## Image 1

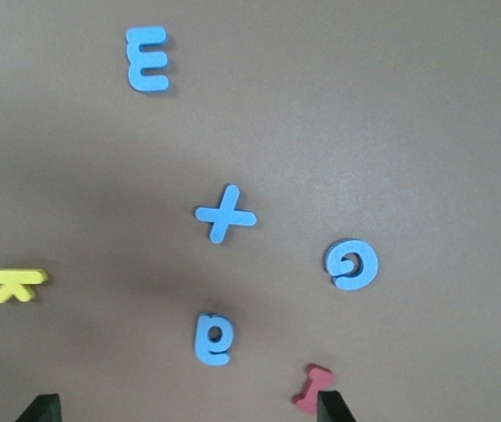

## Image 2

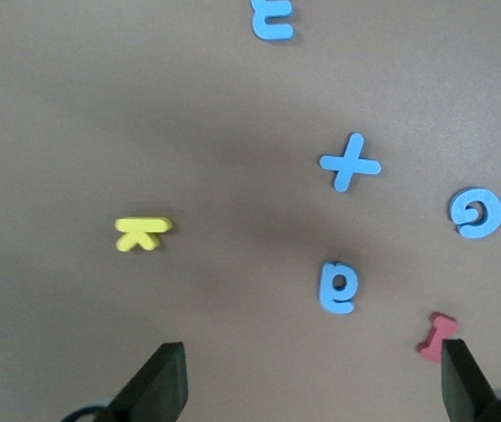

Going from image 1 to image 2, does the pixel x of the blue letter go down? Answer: No.
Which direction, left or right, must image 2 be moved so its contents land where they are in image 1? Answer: Left.
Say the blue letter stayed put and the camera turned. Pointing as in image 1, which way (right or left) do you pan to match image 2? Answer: Left.
